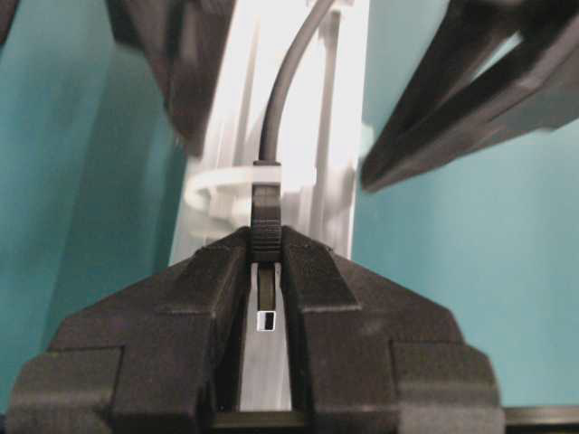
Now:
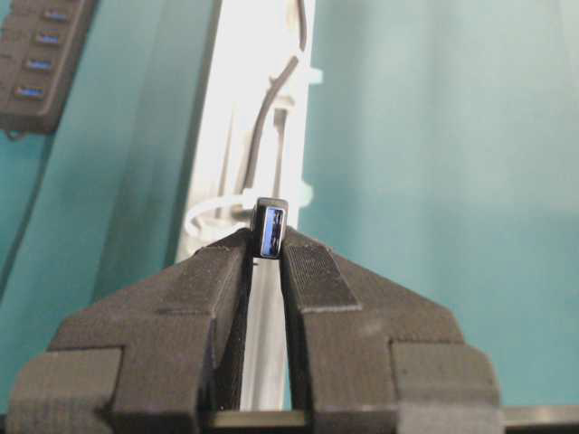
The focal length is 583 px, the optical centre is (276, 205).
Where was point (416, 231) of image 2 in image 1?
[524, 196]
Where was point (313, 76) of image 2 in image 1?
out of view
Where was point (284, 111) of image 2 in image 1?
[337, 15]
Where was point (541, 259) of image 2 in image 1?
out of view
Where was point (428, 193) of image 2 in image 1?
[540, 139]
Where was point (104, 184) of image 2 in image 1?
[72, 126]
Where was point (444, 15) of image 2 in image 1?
out of view
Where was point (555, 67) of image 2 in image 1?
out of view
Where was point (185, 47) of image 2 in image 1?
out of view
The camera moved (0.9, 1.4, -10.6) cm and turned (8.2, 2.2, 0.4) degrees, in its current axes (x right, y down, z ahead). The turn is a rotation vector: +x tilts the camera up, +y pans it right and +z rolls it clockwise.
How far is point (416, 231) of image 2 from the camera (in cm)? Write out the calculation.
Match in image 1: (524, 196)
Lens distortion: small
Corrected for the turn = (524, 196) rotated by (-8.2, -2.2, -0.4) degrees = (500, 278)
Disparity in x = 500 − 416 = 84 px
Pixels from centre = 500 − 276 = 224 px
Depth = (focal length × move right − pixels from centre × move ahead) ÷ disparity = (583 × 0.9 − 224 × (-10.6)) ÷ 84 = (524.7 − (-2374.4)) ÷ 84 = 2899.1 ÷ 84 = 34.5 cm
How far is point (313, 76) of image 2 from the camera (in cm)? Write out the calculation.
Match in image 1: out of view, so can't triangulate
Depth by eye ≈ 39.3 cm
